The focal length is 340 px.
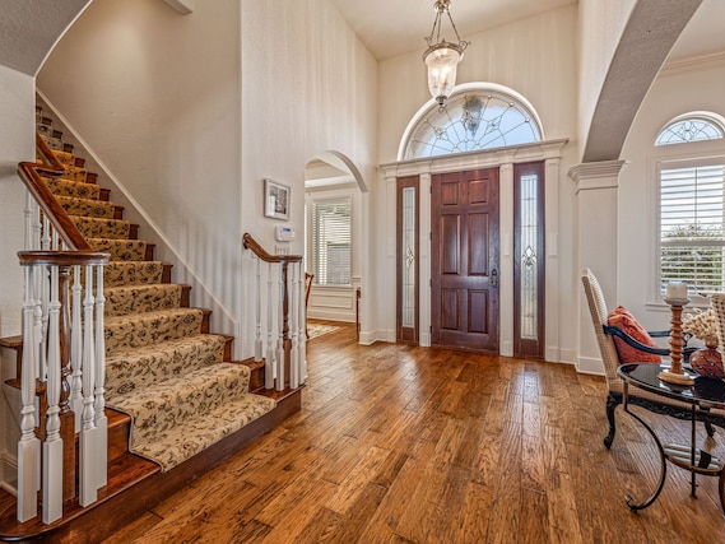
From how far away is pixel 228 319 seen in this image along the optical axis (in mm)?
2815

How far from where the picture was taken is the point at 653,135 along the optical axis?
4153 mm

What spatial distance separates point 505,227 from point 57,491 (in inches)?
170

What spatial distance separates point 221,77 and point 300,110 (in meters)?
0.80

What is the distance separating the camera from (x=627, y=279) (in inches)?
167

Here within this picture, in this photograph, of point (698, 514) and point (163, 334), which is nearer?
point (698, 514)

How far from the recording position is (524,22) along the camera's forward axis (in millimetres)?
4107

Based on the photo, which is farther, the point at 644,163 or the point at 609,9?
the point at 644,163

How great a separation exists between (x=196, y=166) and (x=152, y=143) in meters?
0.63

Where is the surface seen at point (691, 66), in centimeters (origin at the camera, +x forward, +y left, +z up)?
(399, -387, 241)

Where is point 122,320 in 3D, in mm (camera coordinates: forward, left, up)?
(2360, 1641, -333)

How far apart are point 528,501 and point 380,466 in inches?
29.9

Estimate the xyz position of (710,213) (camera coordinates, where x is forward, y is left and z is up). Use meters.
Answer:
(3.96, -4.07, 0.68)

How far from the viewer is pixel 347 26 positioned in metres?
4.20

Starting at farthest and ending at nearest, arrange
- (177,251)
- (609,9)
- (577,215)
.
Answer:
1. (577,215)
2. (177,251)
3. (609,9)

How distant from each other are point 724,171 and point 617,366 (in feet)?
11.7

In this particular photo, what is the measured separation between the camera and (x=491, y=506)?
162 centimetres

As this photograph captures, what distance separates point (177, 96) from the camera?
3003 mm

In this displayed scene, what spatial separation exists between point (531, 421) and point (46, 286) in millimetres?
2961

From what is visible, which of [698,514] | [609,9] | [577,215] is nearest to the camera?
[698,514]

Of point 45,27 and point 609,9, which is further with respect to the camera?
point 609,9

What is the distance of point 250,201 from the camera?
2.80 m

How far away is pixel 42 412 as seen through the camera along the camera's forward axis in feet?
4.80
